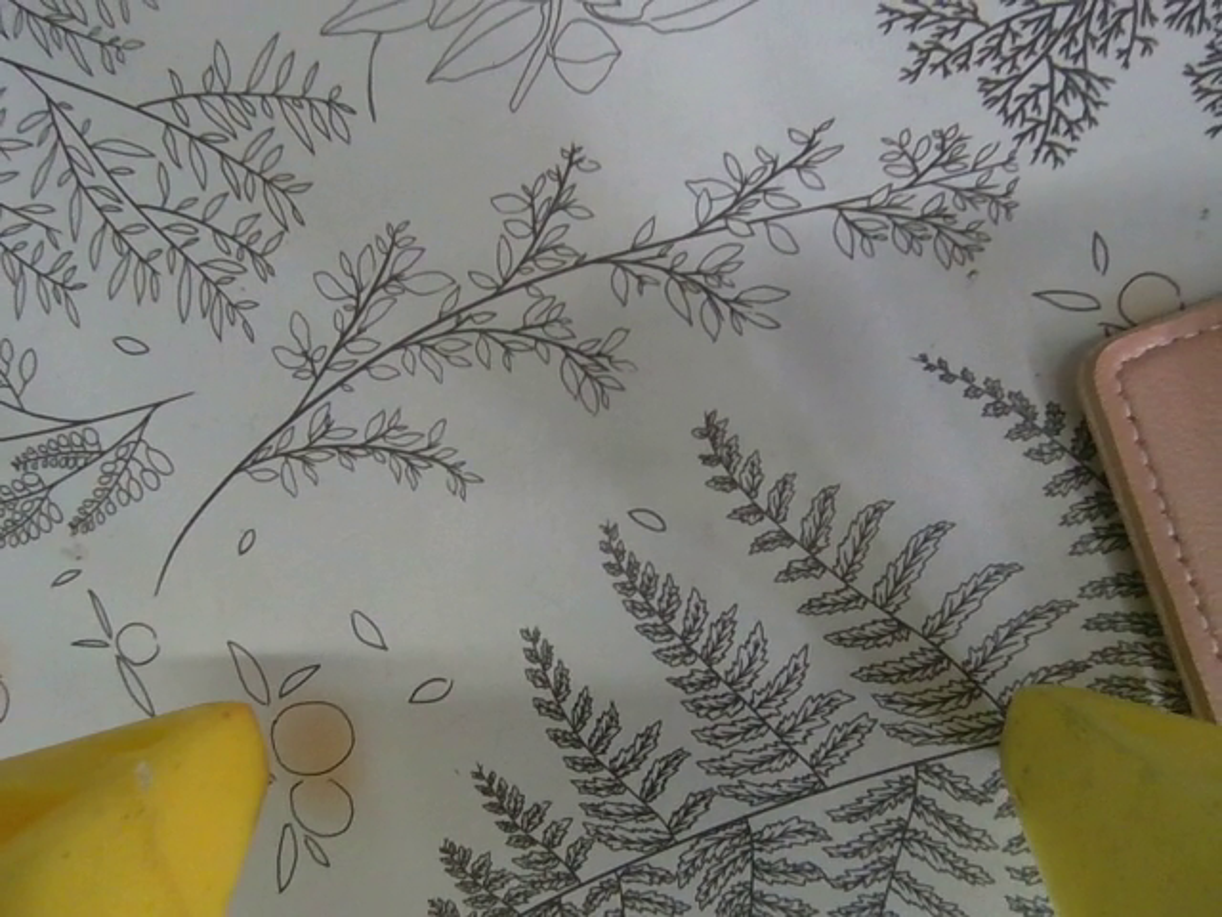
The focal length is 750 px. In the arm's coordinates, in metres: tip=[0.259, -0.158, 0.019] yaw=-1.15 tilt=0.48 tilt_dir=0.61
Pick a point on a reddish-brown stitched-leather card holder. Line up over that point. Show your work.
Reddish-brown stitched-leather card holder: pixel (1152, 383)
Going straight down, the gripper lands at: (636, 714)
Error right in the picture ≈ 0.063 m
Error up in the picture ≈ 0.042 m
Picture right, in the arm's axes = (cos(yaw), sin(yaw)) = (cos(-1.15), sin(-1.15)) = (0.408, -0.913)
Picture up, in the arm's axes = (-sin(yaw), cos(yaw)) = (0.913, 0.408)
Move = error right · picture right + error up · picture up = 0.063 · (0.408, -0.913) + 0.042 · (0.913, 0.408) = (0.064, -0.040) m
New position = tip + move = (0.259, -0.158) + (0.064, -0.040) = (0.323, -0.198) m
Length of the move = √(0.064² + (-0.040)²) = 0.075 m
Lined up before moving (within 0.02 m)? 0.075 ≥ 0.02, so no
